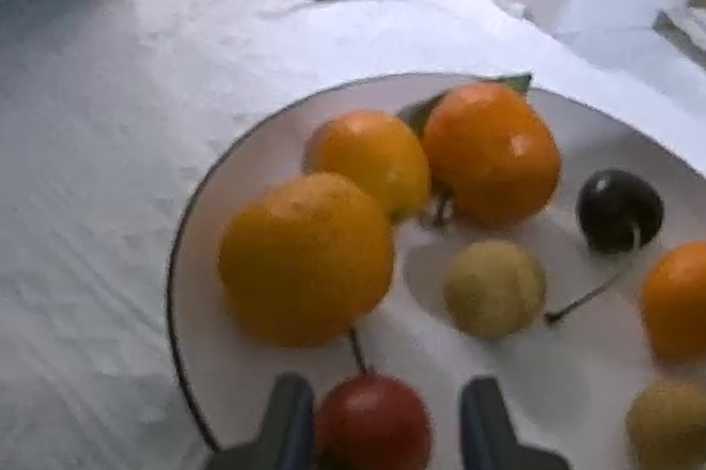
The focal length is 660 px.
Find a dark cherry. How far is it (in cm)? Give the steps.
Position in the image: (618, 210)
Edge pixels: (609, 169), (630, 251)
Size in the image = √((630 − 609)² + (251 − 169)²) = 85 px
Real size ≈ 2.7 cm
Depth = focal length × real size ÷ size in the image = 660 × 2.7 ÷ 85 = 21.0 cm
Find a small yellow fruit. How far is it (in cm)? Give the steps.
Position in the image: (492, 288)
Edge pixels: (445, 312), (540, 265)
Size in the image = √((540 − 445)² + (312 − 265)²) = 106 px
Real size ≈ 2.8 cm
Depth = focal length × real size ÷ size in the image = 660 × 2.8 ÷ 106 = 17.4 cm
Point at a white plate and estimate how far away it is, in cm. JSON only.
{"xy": [599, 128], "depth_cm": 21.9}
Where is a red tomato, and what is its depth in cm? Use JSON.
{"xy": [373, 440], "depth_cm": 11.1}
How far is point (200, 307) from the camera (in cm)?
14.6
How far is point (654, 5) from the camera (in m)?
0.34
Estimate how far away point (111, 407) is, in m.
0.15
